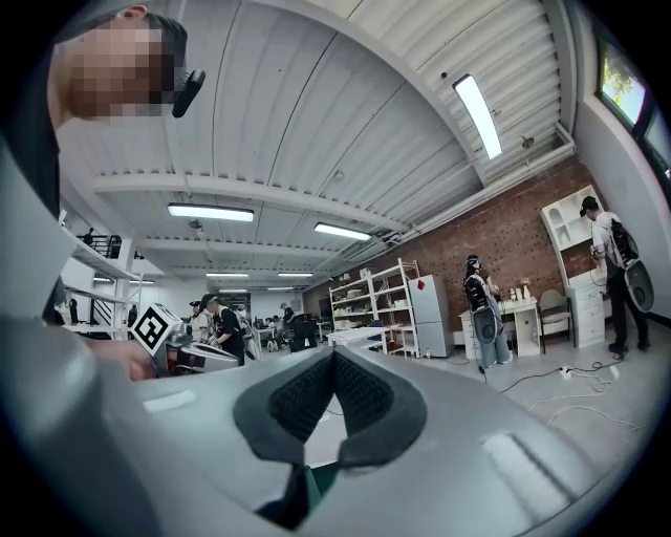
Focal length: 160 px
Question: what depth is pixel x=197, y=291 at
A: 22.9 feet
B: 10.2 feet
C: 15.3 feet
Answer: C

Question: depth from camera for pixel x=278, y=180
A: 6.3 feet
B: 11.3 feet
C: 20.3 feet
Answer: A

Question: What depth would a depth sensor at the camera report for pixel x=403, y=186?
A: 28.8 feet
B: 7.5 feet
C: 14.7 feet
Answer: B

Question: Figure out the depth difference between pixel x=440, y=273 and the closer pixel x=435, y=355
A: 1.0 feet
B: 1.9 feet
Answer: B

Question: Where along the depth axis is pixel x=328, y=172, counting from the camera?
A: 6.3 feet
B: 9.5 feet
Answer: A

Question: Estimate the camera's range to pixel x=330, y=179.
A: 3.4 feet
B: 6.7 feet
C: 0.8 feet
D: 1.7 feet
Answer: B

